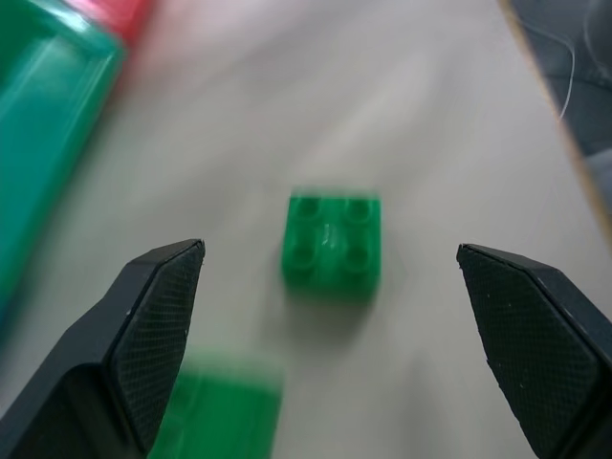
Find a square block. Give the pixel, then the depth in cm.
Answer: (331, 243), 13.3 cm
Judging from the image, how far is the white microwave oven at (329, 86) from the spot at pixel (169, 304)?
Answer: I can't answer that: there isn't a white microwave oven in the photo.
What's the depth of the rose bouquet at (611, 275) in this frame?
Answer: No rose bouquet in view, so I can't say.
